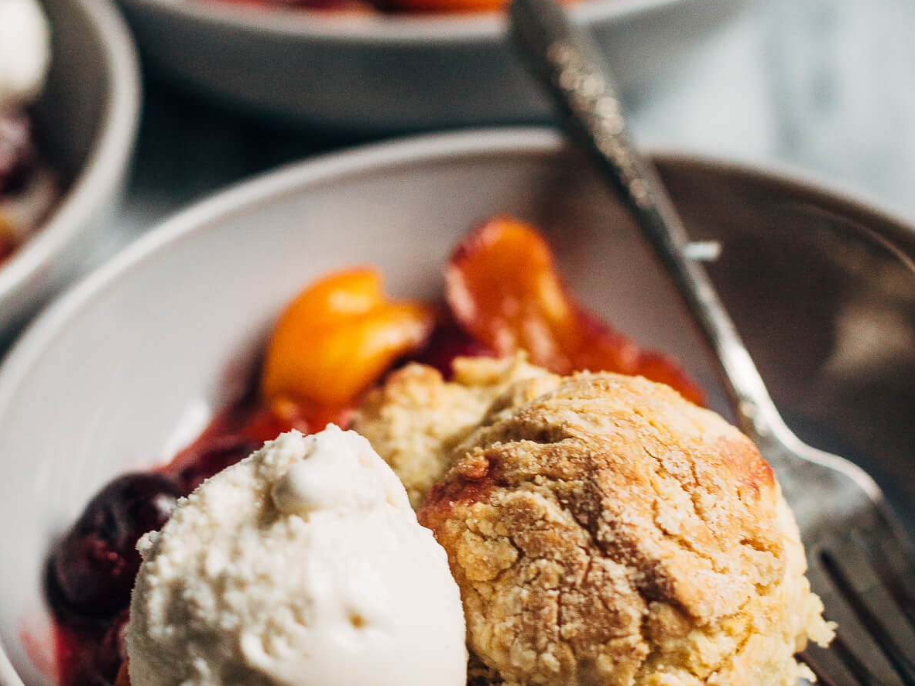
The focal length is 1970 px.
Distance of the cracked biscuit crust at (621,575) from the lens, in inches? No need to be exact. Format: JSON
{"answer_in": 11}
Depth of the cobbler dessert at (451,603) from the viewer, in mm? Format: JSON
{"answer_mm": 285}
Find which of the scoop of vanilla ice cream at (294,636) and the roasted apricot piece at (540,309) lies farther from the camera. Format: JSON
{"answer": "roasted apricot piece"}
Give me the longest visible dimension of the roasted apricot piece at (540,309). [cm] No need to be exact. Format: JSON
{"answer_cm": 5}
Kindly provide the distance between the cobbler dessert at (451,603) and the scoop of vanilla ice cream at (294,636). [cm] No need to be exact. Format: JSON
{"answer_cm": 3}
